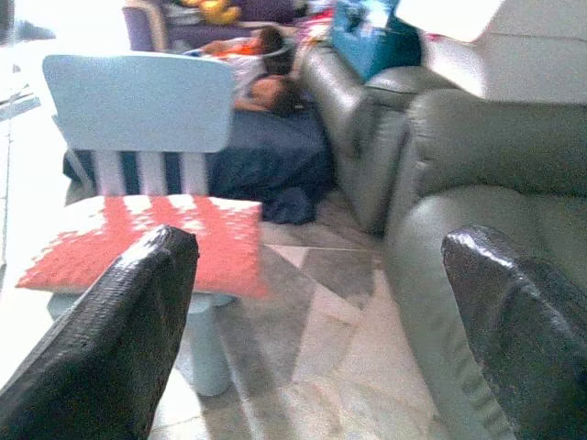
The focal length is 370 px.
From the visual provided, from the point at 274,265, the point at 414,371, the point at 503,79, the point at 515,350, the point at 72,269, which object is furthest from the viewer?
the point at 274,265

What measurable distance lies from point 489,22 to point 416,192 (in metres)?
0.352

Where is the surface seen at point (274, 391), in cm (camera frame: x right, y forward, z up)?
(-4.4, 84.1, -40.2)

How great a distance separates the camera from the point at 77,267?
642 millimetres

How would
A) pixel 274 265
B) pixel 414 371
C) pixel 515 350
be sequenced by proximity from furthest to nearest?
pixel 274 265 → pixel 414 371 → pixel 515 350

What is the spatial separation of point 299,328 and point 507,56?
781mm

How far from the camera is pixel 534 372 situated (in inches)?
2.65

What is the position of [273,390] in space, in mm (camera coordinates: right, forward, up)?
(-46, 843, -400)

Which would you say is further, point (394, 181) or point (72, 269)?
point (394, 181)

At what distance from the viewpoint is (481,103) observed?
0.798 m

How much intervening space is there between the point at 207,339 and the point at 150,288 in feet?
2.310

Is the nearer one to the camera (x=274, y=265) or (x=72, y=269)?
(x=72, y=269)

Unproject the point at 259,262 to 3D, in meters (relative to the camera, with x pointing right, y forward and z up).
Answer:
(-0.068, 0.721, -0.092)

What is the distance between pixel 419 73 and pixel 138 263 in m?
0.990

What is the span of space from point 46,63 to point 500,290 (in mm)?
823

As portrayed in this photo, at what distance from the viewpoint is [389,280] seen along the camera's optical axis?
1116 mm

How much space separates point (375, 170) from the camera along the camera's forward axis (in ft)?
3.596

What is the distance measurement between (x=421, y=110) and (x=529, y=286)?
0.825 m

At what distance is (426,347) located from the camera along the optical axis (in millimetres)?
772

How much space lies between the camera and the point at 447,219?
747mm

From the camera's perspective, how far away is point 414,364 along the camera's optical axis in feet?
3.003

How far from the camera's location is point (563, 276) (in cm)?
7.0

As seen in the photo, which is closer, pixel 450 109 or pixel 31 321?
pixel 450 109
